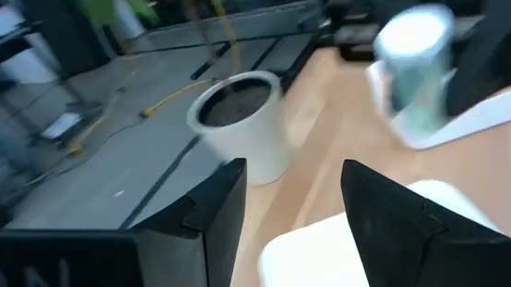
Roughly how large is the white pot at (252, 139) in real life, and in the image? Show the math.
Real size: about 16.6 cm
Edge pixels: (216, 85), (290, 159)
Size in the image = sqrt((290 - 216)^2 + (159 - 85)^2) = 105 px
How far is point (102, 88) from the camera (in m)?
3.666
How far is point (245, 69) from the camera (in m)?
2.773
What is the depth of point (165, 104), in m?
2.802
